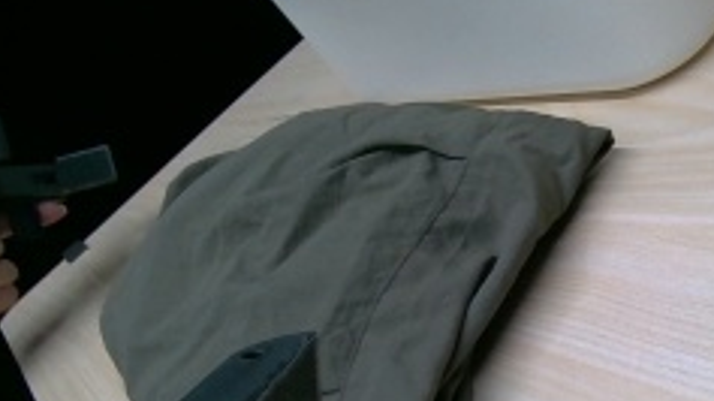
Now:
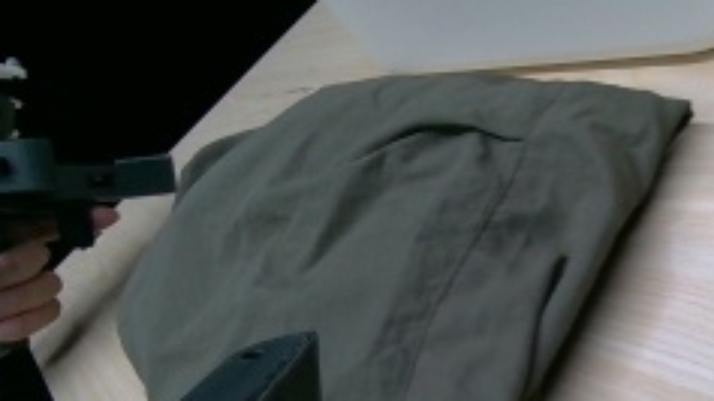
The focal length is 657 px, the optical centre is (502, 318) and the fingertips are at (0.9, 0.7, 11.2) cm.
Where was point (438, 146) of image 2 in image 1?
[393, 162]
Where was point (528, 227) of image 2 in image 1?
[466, 232]
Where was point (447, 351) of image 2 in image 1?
[387, 331]
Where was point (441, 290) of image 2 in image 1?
[386, 282]
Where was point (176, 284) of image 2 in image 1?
[154, 282]
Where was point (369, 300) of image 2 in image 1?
[324, 290]
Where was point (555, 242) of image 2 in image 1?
[488, 245]
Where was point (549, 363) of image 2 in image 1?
[474, 344]
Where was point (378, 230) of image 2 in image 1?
[336, 233]
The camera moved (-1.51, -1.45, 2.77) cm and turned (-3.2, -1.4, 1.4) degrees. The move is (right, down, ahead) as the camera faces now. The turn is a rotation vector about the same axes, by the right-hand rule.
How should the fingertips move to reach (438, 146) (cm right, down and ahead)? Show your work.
Match in image 1: (393, 162)
Lens distortion: small
Corrected for the turn = (393, 162) rotated by (3.2, 1.4, -1.4) degrees = (404, 126)
Disparity in x = 404 - 438 = -34 px
Pixels from centre = 404 - 502 = -98 px
Depth = (focal length * move right - pixels from centre * move ahead) / disparity = (657 * (-1.51) - (-98) * 2.77) / (-34) = (-992.07 - (-271.46)) / (-34) = -720.61 / (-34) = 21.2 cm
Right of the camera = (x - centre x) * depth / focal length = (438 - 502) * 21.2 / 657 = -2.1 cm
Down from the camera = (y - centre y) * depth / focal length = (146 - 318) * 21.2 / 657 = -5.6 cm
Offset = (right, down, depth) - fingertips = (-2.1, -5.6, 21.2) - (0.9, 0.7, 11.2) = (-3.0, -6.3, 10.0) cm
Between the fingers? no
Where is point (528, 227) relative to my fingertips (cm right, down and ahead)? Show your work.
Match in image 1: (466, 232)
Lens distortion: small
Corrected for the turn = (466, 232) rotated by (3.2, 1.4, -1.4) degrees = (479, 195)
Disparity in x = 479 - 528 = -49 px
Pixels from centre = 479 - 502 = -23 px
Depth = (focal length * move right - pixels from centre * move ahead) / disparity = (657 * (-1.51) - (-23) * 2.77) / (-49) = (-992.07 - (-63.71)) / (-49) = -928.36 / (-49) = 18.9 cm
Right of the camera = (x - centre x) * depth / focal length = (528 - 502) * 18.9 / 657 = 0.7 cm
Down from the camera = (y - centre y) * depth / focal length = (227 - 318) * 18.9 / 657 = -2.6 cm
Offset = (right, down, depth) - fingertips = (0.7, -2.6, 18.9) - (0.9, 0.7, 11.2) = (-0.2, -3.3, 7.7) cm
Between the fingers? no
